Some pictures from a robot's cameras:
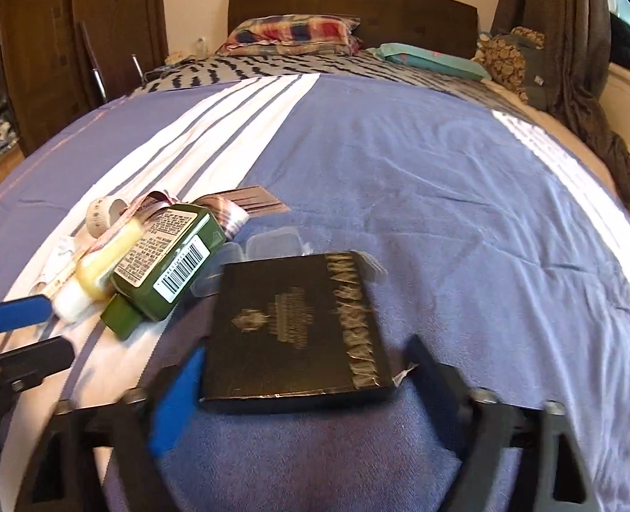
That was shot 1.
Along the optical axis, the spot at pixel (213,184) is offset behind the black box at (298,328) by 4 inches.
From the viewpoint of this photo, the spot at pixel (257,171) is 9 inches away.
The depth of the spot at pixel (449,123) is 15 inches.
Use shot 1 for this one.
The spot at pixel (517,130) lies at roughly 19 inches from the camera.
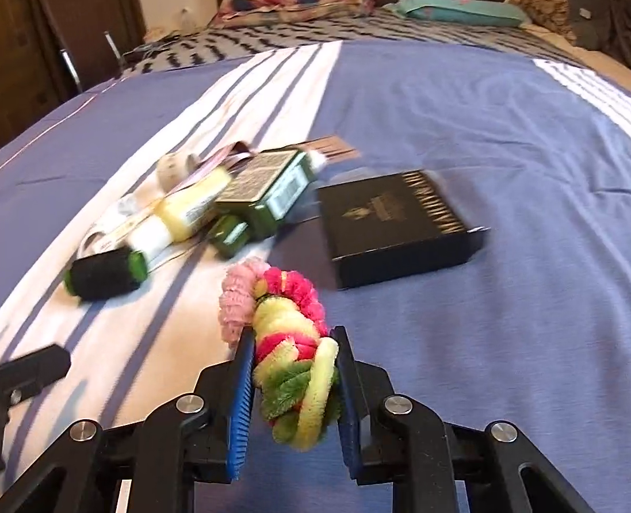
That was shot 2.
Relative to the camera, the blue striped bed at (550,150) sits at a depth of 11 inches.
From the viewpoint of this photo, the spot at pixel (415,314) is 6 inches away.
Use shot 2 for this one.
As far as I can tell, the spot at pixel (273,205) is 8 inches from the camera.
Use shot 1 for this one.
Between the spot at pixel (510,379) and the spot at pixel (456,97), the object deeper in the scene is the spot at pixel (456,97).
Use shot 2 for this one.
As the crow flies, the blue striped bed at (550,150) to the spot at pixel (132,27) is 86 inches.
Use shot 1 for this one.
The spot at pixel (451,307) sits 5 inches from the camera.
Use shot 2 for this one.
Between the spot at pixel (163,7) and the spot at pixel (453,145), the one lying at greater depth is the spot at pixel (163,7).
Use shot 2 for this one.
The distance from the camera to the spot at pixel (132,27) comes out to 61 inches.
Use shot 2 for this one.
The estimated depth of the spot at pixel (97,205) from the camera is 11 inches.
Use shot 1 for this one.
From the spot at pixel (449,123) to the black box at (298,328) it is 17 inches.
